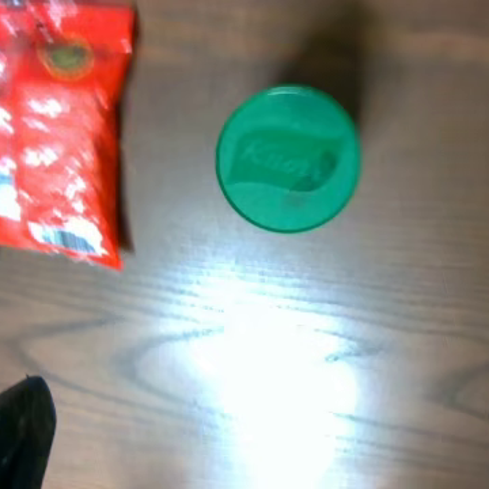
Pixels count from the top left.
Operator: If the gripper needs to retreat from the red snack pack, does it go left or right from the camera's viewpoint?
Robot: Right
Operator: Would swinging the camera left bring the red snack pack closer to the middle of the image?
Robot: Yes
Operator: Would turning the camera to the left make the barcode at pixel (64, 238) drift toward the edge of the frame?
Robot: No
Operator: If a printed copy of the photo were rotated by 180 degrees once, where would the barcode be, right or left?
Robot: Right
